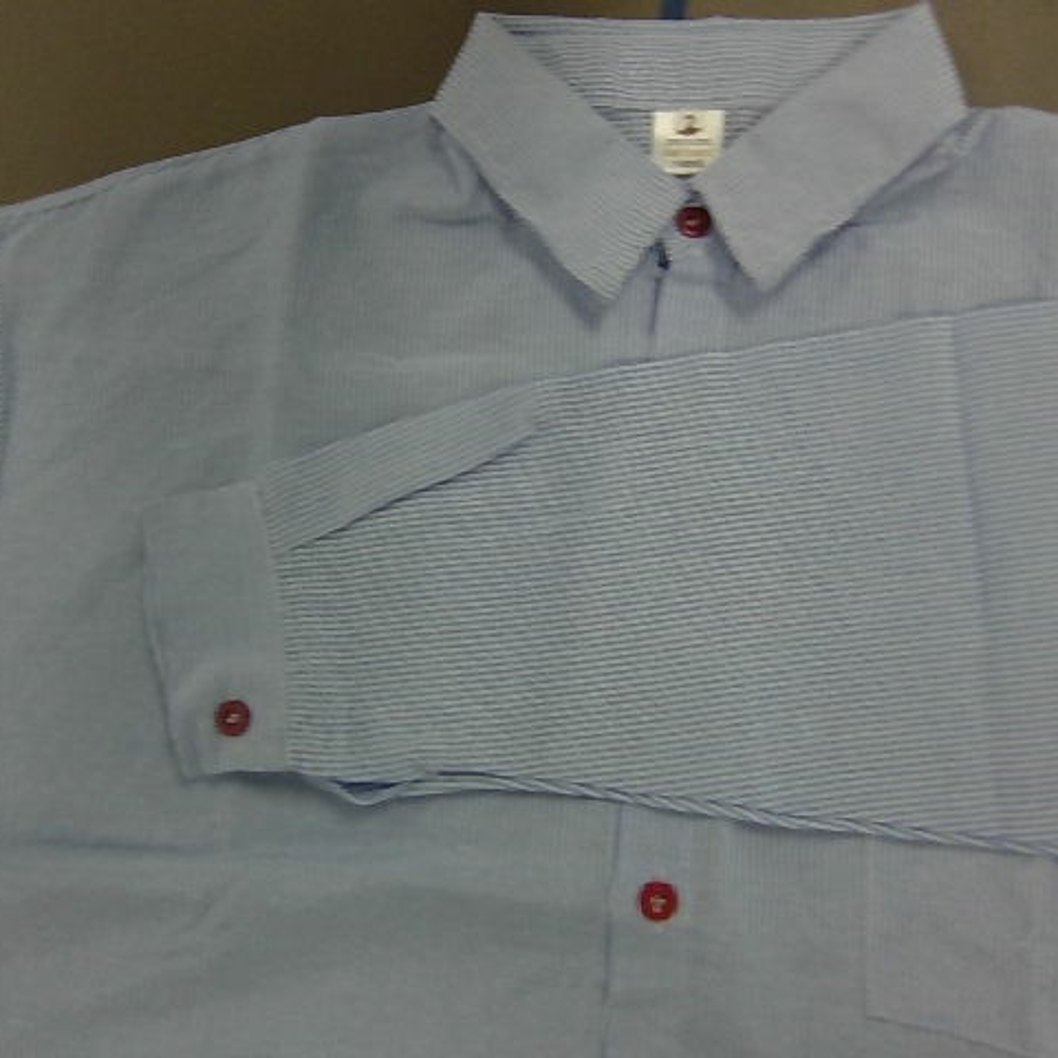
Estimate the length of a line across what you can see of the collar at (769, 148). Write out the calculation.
Physical span: about 16.4 cm
Opposite edges: (471, 158), (930, 144)
Span in pixels = sqrt((930 - 471)^2 + (158 - 144)^2) = 459 px
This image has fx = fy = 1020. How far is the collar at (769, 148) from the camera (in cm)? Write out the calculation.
Depth = focal length * physical span / span in pixels = 1020 * 16.4 / 459 = 36.4 cm
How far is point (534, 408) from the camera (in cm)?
37.0
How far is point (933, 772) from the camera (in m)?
0.34
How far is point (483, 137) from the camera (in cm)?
37.9
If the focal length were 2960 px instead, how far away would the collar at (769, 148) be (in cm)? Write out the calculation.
Depth = focal length * physical span / span in pixels = 2960 * 16.4 / 459 = 105.8 cm
